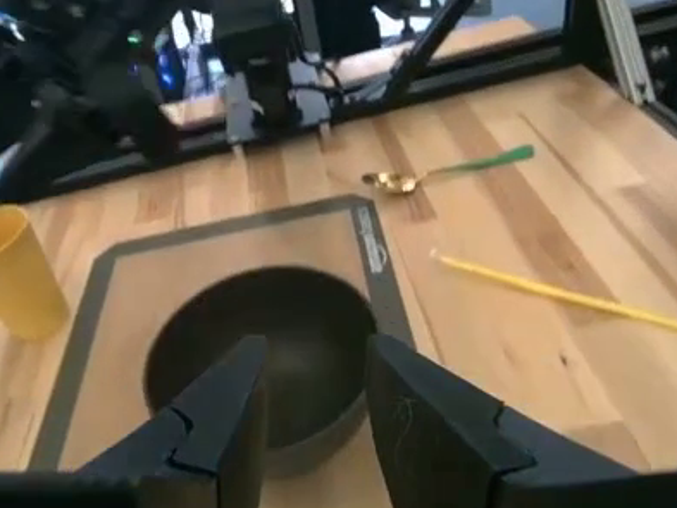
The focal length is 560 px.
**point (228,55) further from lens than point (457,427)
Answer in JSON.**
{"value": true}

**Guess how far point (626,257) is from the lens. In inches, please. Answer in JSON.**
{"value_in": 18.1}

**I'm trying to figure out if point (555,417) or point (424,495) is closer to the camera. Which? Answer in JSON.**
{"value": "point (424,495)"}

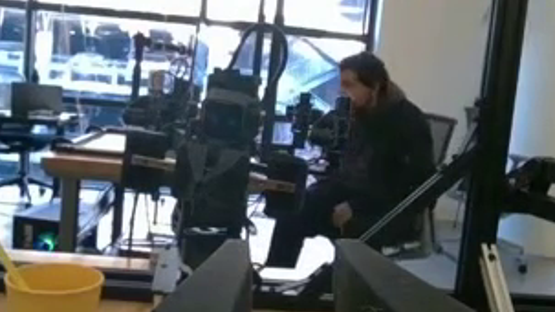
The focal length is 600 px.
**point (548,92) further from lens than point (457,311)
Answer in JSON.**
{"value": true}

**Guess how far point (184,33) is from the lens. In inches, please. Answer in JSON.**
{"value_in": 175.5}

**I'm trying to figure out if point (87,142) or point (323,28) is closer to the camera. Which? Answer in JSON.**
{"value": "point (87,142)"}

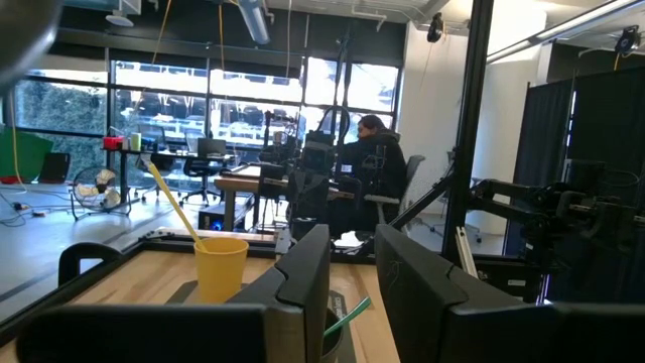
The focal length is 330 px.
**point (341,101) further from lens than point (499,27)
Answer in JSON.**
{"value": true}

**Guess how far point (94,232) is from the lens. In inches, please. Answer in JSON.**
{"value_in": 127.4}

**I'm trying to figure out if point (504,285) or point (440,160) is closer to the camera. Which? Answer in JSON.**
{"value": "point (504,285)"}

